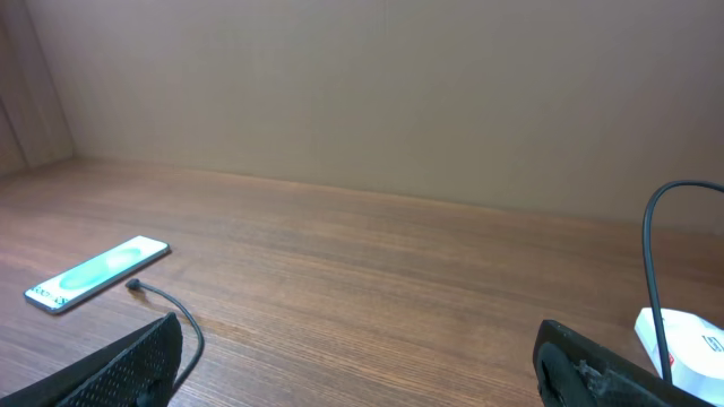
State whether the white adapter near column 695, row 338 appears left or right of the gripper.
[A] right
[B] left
A
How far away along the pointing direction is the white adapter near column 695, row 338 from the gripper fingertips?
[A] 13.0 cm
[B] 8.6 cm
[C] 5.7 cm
A
